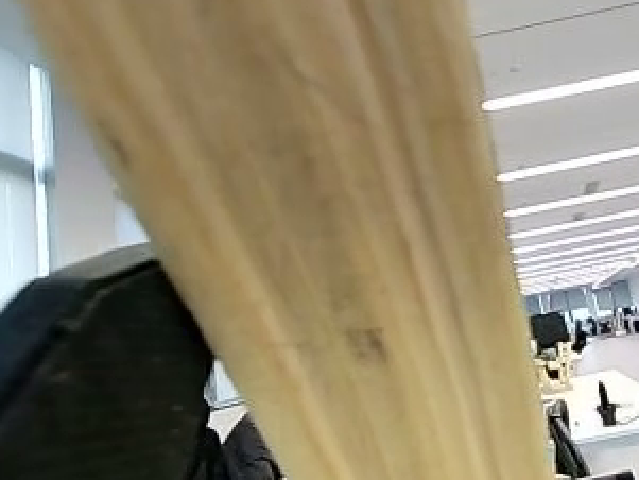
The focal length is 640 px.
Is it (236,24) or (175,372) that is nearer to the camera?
(236,24)

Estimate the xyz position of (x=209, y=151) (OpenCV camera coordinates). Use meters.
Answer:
(-0.011, -0.009, 0.070)

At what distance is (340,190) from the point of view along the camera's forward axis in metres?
0.070

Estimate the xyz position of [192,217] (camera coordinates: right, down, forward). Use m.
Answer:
(-0.013, -0.002, 0.073)

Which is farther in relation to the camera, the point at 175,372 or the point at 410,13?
the point at 175,372

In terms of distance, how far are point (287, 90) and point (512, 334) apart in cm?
4.1

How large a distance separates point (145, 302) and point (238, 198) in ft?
0.067

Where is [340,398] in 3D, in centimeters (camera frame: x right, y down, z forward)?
(0.3, 1.9, 8.1)

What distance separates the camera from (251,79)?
6.7 centimetres

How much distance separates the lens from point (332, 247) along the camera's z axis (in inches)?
2.86

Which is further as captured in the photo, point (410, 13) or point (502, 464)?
point (502, 464)

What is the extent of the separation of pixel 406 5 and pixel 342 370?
4.3cm

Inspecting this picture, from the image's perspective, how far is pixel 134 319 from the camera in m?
0.082

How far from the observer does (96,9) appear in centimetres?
6.5

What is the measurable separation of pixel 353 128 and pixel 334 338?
0.082ft

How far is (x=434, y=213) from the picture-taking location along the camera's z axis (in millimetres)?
73

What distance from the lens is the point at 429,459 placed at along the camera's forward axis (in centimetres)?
8.4

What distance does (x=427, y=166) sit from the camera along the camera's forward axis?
0.232ft

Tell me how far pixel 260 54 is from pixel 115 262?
33 mm

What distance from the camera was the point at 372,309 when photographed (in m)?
0.075
